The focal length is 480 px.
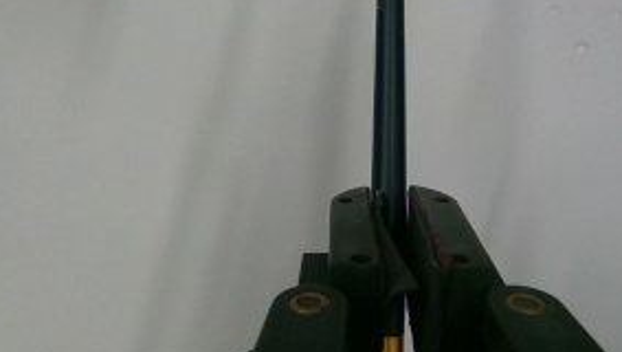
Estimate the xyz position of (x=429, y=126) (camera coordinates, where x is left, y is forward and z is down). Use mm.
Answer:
(-42, 168, -17)

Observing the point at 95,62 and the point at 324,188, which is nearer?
the point at 324,188

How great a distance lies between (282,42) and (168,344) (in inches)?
4.81

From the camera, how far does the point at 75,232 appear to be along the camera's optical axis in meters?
0.20

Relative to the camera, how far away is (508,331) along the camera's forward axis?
0.202 ft

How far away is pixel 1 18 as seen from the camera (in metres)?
0.21

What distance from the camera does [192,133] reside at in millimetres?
189

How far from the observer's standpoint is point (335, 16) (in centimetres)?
18.0

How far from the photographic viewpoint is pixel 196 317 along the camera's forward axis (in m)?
0.18

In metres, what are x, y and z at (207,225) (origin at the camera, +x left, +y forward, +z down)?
(0.039, 0.183, 0.019)

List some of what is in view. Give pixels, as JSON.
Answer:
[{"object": "thin dark pencil-like stick", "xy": [387, 73]}]

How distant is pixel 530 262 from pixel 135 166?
152 millimetres

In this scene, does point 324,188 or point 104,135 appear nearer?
point 324,188

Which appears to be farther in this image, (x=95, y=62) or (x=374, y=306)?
(x=95, y=62)

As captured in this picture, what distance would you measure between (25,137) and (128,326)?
0.295ft

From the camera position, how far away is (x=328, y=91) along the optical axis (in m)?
0.18

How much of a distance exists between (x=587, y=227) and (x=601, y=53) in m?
0.06

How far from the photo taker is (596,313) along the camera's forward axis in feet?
0.49
